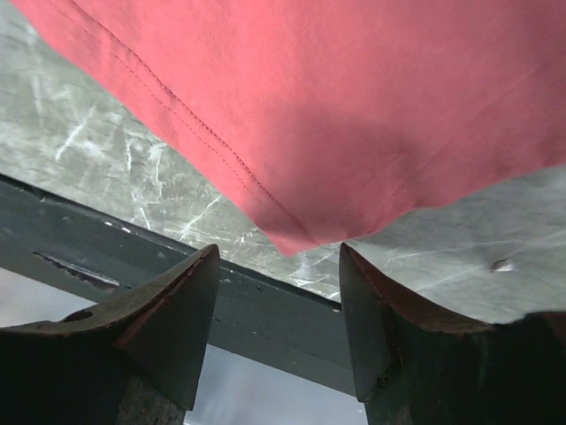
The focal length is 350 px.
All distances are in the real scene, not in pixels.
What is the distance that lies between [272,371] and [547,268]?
0.738 ft

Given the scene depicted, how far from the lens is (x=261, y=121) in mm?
127

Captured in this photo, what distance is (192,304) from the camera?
0.364 ft

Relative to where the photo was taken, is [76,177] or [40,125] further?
[76,177]

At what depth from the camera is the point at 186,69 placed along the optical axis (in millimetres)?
120

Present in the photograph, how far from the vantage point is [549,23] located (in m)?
0.085

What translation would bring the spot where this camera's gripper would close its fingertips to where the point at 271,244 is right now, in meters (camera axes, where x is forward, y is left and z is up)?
(0.028, 0.004, 0.001)

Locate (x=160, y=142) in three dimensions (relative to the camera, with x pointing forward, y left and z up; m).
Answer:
(0.147, 0.055, 0.029)

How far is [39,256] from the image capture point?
0.246 m

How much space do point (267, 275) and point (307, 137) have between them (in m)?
0.098

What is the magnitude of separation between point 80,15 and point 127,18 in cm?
1.8

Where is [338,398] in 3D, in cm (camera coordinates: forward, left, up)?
(30.0, -4.2, -16.3)

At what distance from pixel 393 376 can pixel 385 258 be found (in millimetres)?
95

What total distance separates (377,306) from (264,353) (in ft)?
0.692

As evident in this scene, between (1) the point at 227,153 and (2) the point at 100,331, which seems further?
(1) the point at 227,153

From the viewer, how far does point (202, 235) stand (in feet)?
0.617

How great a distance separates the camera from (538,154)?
10.8cm

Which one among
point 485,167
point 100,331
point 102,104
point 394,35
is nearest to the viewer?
point 100,331

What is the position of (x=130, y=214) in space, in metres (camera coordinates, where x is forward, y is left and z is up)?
(0.191, 0.088, -0.002)

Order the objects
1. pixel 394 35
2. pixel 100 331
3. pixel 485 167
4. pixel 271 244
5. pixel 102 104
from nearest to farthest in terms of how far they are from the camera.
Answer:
1. pixel 100 331
2. pixel 394 35
3. pixel 485 167
4. pixel 102 104
5. pixel 271 244

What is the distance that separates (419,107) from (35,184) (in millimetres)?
205

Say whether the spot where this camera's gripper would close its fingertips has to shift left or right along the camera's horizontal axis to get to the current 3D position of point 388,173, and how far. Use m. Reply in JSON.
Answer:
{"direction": "right", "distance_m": 0.042}

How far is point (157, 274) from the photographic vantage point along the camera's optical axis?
227 mm

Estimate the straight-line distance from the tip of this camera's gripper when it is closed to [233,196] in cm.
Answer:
3.4

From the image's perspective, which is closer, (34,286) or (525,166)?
(525,166)

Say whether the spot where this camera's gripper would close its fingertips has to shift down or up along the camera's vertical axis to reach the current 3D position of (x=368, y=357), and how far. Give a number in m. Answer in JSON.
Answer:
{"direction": "down", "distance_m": 0.021}

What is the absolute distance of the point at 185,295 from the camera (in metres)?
0.104
